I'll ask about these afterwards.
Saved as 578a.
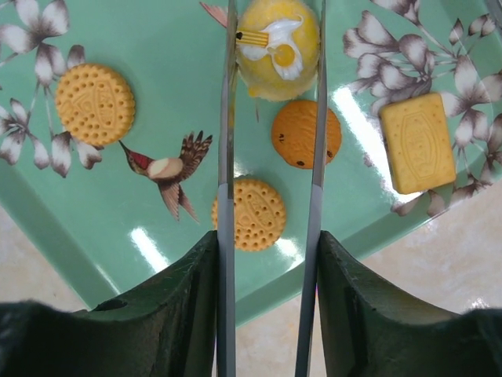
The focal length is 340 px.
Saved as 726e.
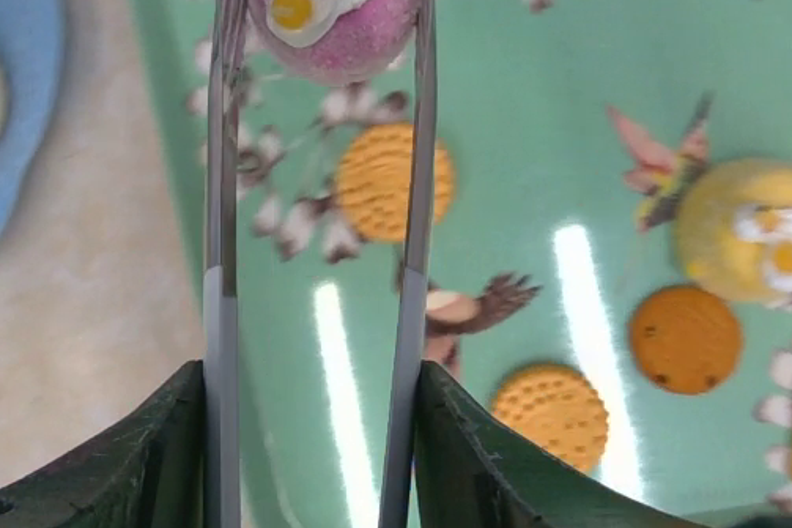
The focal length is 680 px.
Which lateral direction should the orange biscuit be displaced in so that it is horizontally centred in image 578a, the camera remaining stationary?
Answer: Right
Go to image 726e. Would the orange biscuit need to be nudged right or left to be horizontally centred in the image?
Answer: Left
